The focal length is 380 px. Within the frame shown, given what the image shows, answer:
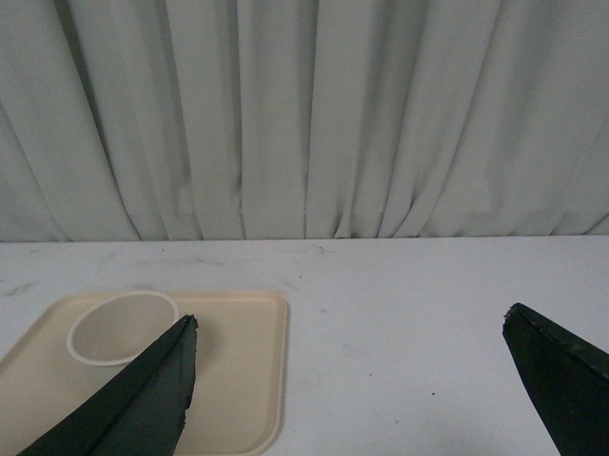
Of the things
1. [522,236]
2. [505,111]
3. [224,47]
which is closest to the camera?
[224,47]

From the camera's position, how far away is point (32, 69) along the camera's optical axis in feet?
1.504

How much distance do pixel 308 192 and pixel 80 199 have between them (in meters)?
0.348

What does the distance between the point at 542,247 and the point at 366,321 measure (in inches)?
13.82

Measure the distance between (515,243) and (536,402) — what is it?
1.982ft

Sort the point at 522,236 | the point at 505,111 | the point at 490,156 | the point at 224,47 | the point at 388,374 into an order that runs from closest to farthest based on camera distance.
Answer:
the point at 388,374
the point at 224,47
the point at 505,111
the point at 490,156
the point at 522,236

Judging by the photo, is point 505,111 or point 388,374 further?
point 505,111

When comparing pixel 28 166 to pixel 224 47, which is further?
pixel 28 166

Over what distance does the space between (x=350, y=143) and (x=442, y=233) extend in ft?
0.785

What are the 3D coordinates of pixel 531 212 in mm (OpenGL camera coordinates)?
(358, 32, -595)

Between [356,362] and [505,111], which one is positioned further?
[505,111]

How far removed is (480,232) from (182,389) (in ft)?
2.069

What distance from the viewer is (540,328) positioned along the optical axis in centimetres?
8.5

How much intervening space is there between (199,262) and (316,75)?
319 mm

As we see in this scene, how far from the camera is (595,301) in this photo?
19.54 inches

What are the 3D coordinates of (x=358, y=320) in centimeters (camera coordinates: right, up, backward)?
(6.5, -10.9, -46.8)

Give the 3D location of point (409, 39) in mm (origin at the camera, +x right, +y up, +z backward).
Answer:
(126, 234, -455)

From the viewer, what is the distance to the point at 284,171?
542 mm

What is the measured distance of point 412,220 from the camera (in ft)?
1.971

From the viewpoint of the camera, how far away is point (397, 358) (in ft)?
1.366

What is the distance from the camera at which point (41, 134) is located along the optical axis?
505 mm

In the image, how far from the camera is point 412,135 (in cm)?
50.1

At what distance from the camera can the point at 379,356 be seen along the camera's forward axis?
1.375 ft
